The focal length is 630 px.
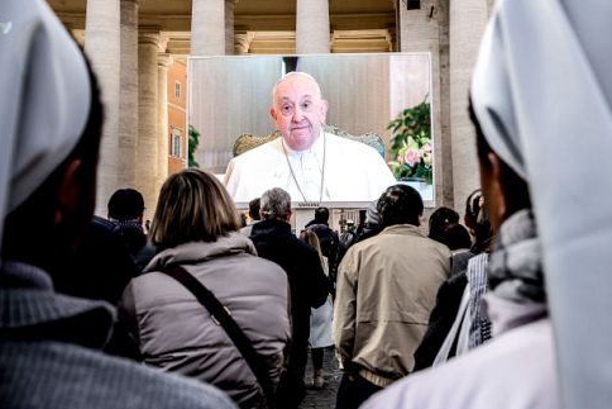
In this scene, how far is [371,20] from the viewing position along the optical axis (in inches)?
852

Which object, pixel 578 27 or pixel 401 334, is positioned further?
pixel 401 334

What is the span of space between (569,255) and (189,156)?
1361cm

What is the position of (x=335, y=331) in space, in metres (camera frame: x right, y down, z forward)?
(0.18, 0.77, 3.93)

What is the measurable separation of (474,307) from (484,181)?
1301mm

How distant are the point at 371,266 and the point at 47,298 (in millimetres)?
2973

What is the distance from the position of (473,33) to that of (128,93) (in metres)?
9.75

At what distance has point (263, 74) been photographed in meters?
14.3

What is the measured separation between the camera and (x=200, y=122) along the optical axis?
1412 centimetres

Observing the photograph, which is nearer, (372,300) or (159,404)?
(159,404)

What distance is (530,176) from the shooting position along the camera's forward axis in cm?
94

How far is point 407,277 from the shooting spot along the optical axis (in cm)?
372

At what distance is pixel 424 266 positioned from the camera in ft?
12.3

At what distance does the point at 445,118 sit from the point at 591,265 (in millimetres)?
16007

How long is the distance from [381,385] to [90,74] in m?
2.99

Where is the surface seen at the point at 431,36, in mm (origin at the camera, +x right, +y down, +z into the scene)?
(3266, -4384, 16458)

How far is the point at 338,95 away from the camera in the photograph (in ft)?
47.5

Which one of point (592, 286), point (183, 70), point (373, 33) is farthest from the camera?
point (183, 70)

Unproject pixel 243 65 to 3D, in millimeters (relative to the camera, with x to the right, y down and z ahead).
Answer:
(-1426, -3163, 14225)

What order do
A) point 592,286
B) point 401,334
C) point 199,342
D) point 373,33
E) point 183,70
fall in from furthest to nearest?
point 183,70
point 373,33
point 401,334
point 199,342
point 592,286

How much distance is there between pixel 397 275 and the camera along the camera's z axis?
3724 mm

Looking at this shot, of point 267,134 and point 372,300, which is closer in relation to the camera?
point 372,300

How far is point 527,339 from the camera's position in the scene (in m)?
0.97
